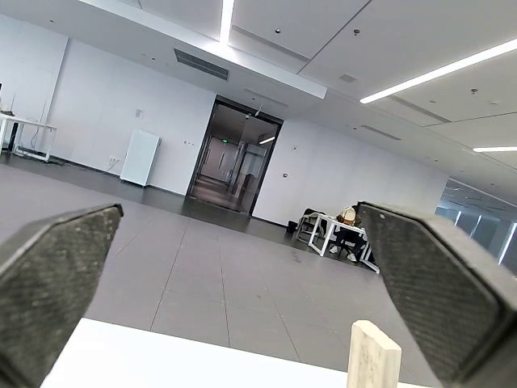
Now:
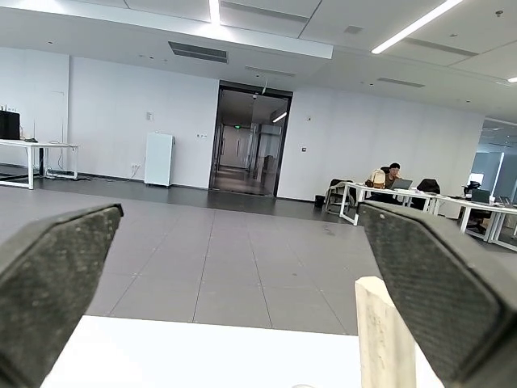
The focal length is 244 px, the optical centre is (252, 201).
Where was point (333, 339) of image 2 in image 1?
[301, 366]
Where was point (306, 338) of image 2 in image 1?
[277, 362]
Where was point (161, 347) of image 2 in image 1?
[141, 356]
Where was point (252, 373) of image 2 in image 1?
out of view
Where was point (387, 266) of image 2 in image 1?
on the gripper
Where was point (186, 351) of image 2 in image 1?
[164, 362]
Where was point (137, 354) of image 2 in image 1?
[117, 360]
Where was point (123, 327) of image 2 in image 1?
[104, 331]
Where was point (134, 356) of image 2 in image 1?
[114, 361]
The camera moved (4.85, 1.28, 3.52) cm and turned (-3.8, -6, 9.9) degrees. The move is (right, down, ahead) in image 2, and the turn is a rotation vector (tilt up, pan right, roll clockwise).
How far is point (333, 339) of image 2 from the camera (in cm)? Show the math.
In image 1: (301, 366)
Lens distortion: small
With the camera's turn undone = (301, 366) rotated by (3.8, 6, -9.9) degrees = (352, 336)
Parallax in x = 352 - 333 = 19 px
Pixels from centre = 352 - 252 = 100 px
Depth = (focal length * move right - pixels from centre * move ahead) / parallax = (244 * 4.85 - 100 * 3.52) / 19 = (1183.4 - 352) / 19 = 831.4 / 19 = 43.8 cm
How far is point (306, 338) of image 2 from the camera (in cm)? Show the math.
In image 1: (277, 362)
Lens distortion: small
With the camera's turn undone = (277, 362) rotated by (3.8, 6, -9.9) degrees = (327, 334)
Parallax in x = 327 - 306 = 21 px
Pixels from centre = 327 - 252 = 75 px
Depth = (focal length * move right - pixels from centre * move ahead) / parallax = (244 * 4.85 - 75 * 3.52) / 21 = (1183.4 - 264) / 21 = 919.4 / 21 = 43.8 cm
